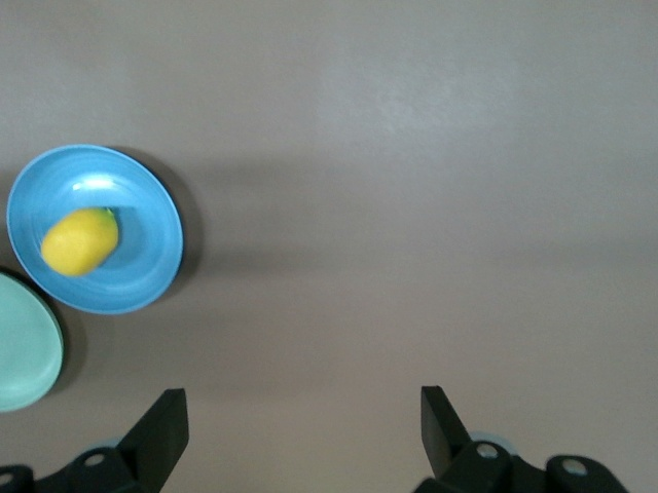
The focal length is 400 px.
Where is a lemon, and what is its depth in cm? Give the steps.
Position in the image: (79, 242)
Endpoints: (63, 218), (101, 263)
Size in the image = sqrt((101 - 63)^2 + (263 - 218)^2) = 59 px
Physical size: about 6.1 cm
Depth = focal length * physical size / size in the image = 400 * 6.1 / 59 = 41.4 cm
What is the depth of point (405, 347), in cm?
51.8
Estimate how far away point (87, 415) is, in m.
0.551
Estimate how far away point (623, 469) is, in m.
0.567
